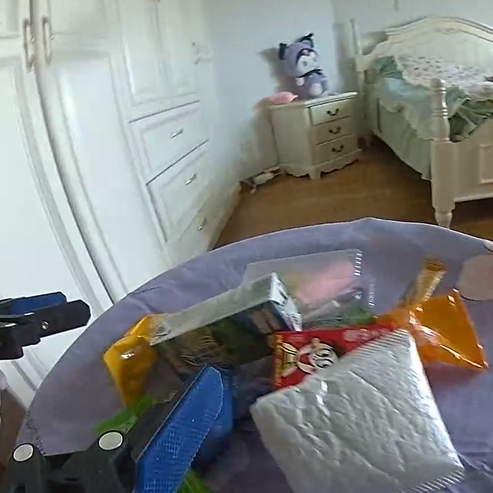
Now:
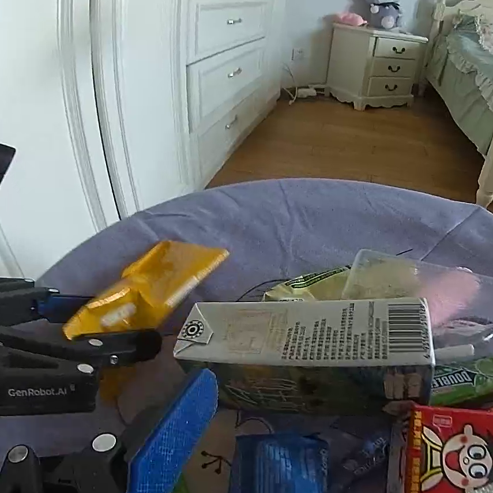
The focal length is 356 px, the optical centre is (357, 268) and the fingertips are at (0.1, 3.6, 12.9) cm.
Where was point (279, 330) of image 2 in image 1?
[200, 313]
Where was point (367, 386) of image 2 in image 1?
[247, 327]
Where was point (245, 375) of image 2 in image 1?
[186, 343]
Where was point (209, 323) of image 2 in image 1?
[168, 324]
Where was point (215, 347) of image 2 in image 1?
[171, 333]
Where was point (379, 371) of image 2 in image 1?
[246, 314]
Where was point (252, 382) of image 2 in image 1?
[192, 347]
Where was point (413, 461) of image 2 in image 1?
[276, 362]
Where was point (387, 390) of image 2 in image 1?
[259, 327]
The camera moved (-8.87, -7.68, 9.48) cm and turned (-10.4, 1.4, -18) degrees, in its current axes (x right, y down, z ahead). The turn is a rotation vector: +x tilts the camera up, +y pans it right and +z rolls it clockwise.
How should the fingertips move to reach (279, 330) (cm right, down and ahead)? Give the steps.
In image 1: (200, 313)
Lens distortion: significant, but it mostly cancels in the depth
With the camera's turn undone = (200, 313) rotated by (10.4, -1.4, 18) degrees = (192, 196)
Shift in y = 196 − 330 = -134 px
Pixels from centre = 196 − 268 = -72 px
Depth = (focal length × move down − pixels from centre × move ahead) / shift = (356 × (-7.68) − (-72) × 9.48) / (-134) = (-2734.08 − (-682.56)) / (-134) = -2051.52 / (-134) = 15.3 cm
Right of the camera ≈ -3.5 cm
Down from the camera ≈ 2.7 cm
Offset = (right, down, depth) − fingertips = (-3.5, 2.7, 15.3) − (0.1, 3.6, 12.9) = (-3.6, -0.9, 2.4) cm
Is that point where the fingertips would close? no
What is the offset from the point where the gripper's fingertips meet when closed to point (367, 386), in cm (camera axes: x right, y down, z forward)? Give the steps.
In image 1: (247, 327)
Lens distortion: small
With the camera's turn undone = (247, 327) rotated by (10.4, -1.4, 18) degrees = (235, 225)
Shift in y = 225 − 386 = -161 px
Pixels from centre = 225 − 268 = -43 px
Depth = (focal length × move down − pixels from centre × move ahead) / shift = (356 × (-7.68) − (-43) × 9.48) / (-161) = (-2734.08 − (-407.64)) / (-161) = -2326.44 / (-161) = 14.4 cm
Right of the camera ≈ 0.4 cm
Down from the camera ≈ 5.0 cm
Offset = (right, down, depth) − fingertips = (0.4, 5.0, 14.4) − (0.1, 3.6, 12.9) = (0.3, 1.4, 1.5) cm
Is that point where the fingertips would close? maybe
